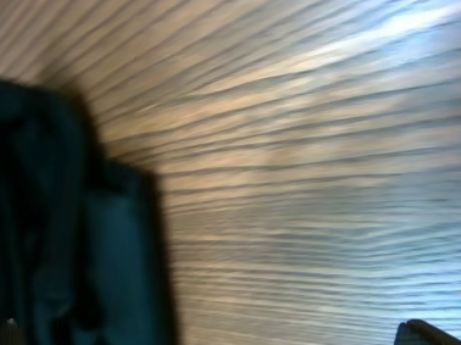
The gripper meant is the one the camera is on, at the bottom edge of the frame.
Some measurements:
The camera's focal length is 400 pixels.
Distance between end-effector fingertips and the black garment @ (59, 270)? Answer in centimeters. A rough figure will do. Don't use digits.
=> fourteen centimetres
